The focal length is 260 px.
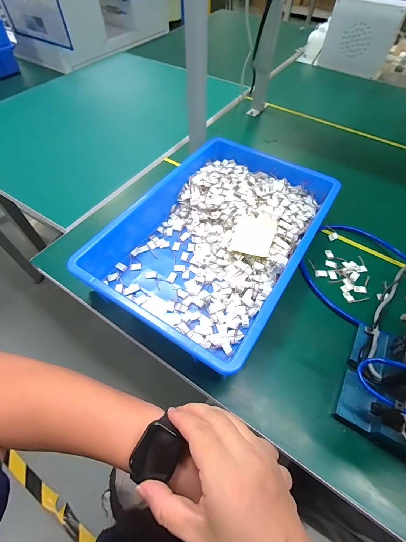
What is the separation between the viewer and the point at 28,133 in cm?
95.5

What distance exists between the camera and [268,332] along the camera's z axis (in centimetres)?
41.8

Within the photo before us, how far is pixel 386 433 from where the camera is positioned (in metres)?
0.323

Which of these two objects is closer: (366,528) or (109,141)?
(366,528)

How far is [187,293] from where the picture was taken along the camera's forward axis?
449mm

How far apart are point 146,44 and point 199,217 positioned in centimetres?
106.1

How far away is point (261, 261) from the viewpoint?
470 mm

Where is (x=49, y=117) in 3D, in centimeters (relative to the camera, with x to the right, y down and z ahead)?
(-56.8, -56.9, 97.6)

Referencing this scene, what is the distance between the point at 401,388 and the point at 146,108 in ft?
4.104

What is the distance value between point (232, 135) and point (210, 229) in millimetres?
426

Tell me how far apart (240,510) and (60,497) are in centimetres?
102.6

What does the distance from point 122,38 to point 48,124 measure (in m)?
0.468

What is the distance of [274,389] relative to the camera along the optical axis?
0.374 meters

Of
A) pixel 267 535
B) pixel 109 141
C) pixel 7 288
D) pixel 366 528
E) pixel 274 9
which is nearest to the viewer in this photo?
pixel 267 535

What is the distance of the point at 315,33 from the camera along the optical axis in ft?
3.452

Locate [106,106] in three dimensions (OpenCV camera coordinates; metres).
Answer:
(-0.392, -0.666, 1.068)

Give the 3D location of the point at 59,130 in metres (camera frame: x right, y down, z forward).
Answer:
(-0.556, -0.542, 1.018)

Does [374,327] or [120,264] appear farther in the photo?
[120,264]

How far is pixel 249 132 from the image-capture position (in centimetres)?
79.9

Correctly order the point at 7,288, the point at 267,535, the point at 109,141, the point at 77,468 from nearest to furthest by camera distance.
the point at 267,535
the point at 77,468
the point at 109,141
the point at 7,288

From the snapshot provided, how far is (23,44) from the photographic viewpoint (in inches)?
37.46

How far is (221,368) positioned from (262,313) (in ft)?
0.300

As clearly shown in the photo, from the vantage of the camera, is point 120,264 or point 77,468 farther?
point 77,468
